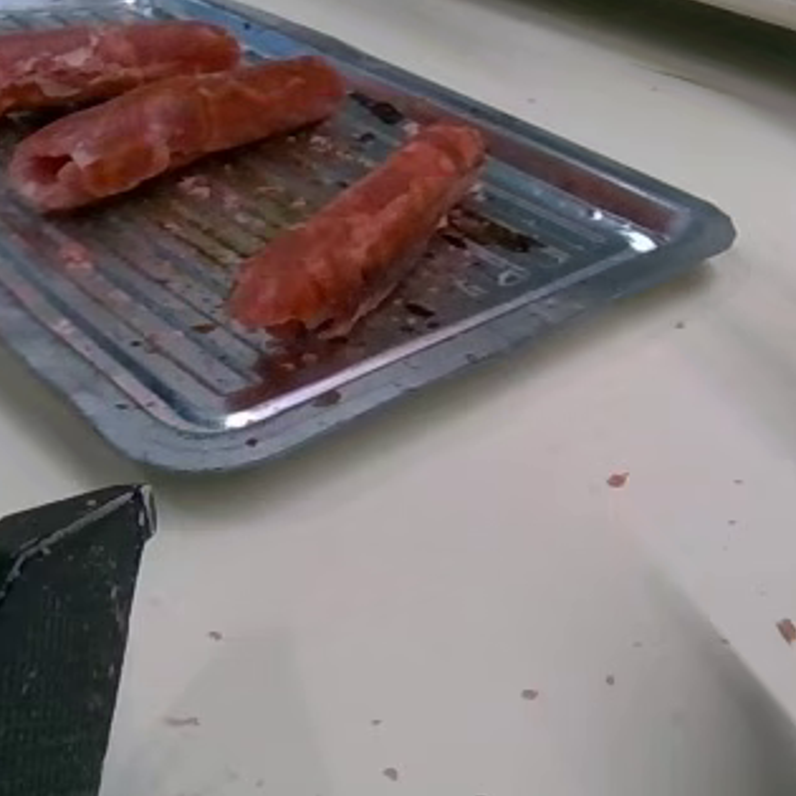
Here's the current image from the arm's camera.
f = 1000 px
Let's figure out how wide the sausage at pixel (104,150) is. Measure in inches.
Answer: 0.7 in
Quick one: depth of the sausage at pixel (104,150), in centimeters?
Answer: 19.5 cm
